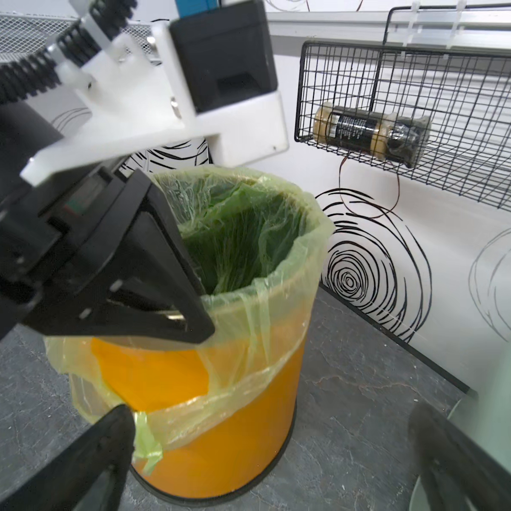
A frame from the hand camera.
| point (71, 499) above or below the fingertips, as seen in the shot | Below. |
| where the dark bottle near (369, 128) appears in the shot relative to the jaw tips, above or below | Above. |
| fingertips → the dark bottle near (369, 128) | 25.1 cm. |
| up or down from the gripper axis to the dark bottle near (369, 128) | Up. |
